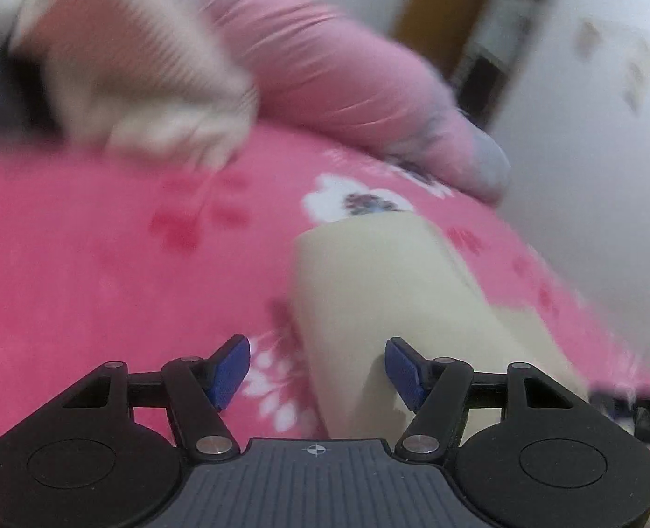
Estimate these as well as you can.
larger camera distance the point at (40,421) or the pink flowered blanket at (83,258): the pink flowered blanket at (83,258)
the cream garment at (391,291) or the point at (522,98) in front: the cream garment at (391,291)
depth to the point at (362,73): 0.594 metres
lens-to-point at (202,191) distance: 0.350 metres
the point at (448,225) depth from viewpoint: 0.615 metres
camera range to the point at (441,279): 0.180 metres
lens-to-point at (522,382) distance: 0.080 metres
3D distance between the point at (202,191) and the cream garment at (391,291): 0.259 metres
